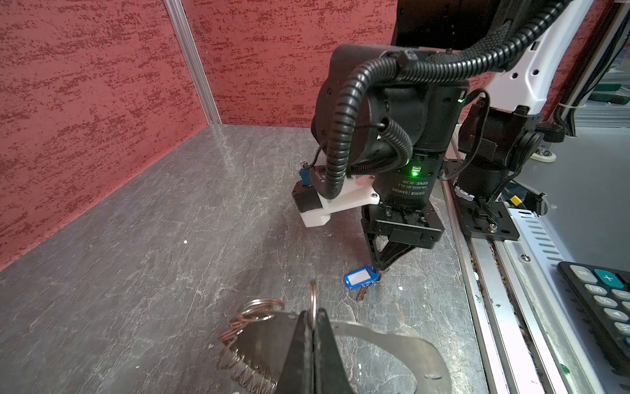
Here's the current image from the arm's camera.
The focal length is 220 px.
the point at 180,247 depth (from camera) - 372 millimetres
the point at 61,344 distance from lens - 272 millimetres
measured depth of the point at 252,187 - 480 millimetres
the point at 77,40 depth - 452 millimetres
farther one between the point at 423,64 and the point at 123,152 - the point at 123,152
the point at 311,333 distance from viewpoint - 79 millimetres
